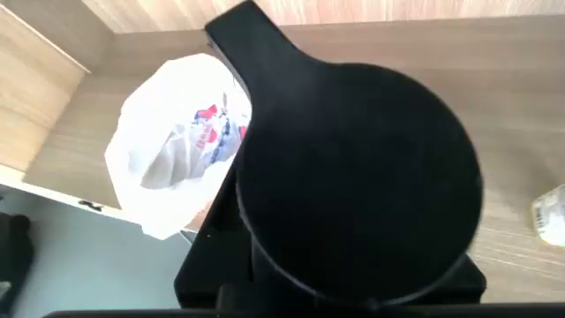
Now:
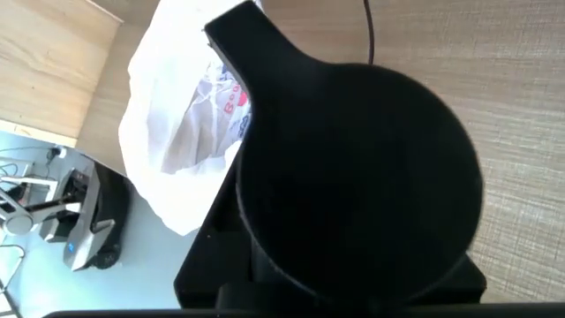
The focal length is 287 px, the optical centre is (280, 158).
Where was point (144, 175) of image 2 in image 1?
[134, 190]
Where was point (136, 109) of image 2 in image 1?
[121, 141]
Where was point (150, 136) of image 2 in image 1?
[130, 164]
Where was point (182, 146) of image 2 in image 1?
[158, 172]
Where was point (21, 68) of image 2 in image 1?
out of view
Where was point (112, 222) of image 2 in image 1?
[8, 283]
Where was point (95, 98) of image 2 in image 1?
[53, 135]
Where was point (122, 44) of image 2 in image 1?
[88, 91]
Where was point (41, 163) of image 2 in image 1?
out of view
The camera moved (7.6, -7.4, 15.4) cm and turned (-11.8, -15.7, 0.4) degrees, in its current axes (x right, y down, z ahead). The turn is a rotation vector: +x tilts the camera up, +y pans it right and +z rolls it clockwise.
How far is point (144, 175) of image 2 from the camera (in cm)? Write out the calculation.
In image 1: (134, 190)
Lens distortion: small
With the camera's turn undone = (134, 190) rotated by (11.8, 15.7, -0.4) degrees = (223, 131)
Shift in x = 223 − 144 = 79 px
Pixels from centre = 223 − 280 = -57 px
Depth = (focal length × move right − pixels from centre × move ahead) ÷ shift = (287 × 7.6 − (-57) × 15.4) ÷ 79 = (2181.2 − (-877.8)) ÷ 79 = 3059 ÷ 79 = 38.7 cm
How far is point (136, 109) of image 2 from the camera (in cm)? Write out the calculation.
In image 1: (121, 141)
Lens distortion: small
With the camera's turn undone = (121, 141) rotated by (11.8, 15.7, -0.4) degrees = (209, 86)
Shift in x = 209 − 136 = 73 px
Pixels from centre = 209 − 280 = -71 px
Depth = (focal length × move right − pixels from centre × move ahead) ÷ shift = (287 × 7.6 − (-71) × 15.4) ÷ 73 = (2181.2 − (-1093.4)) ÷ 73 = 3274.6 ÷ 73 = 44.9 cm
